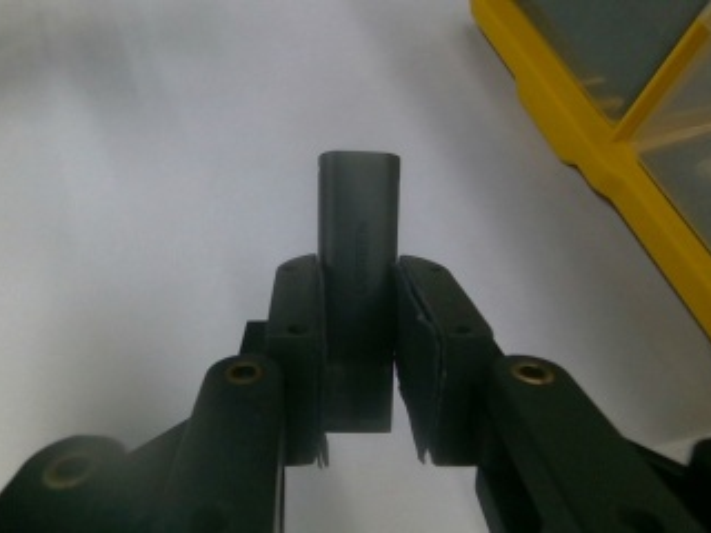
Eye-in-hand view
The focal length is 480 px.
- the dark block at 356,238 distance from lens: 0.089 m
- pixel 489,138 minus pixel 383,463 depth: 0.080 m
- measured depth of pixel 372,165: 0.086 m
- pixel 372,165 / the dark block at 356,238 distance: 0.013 m
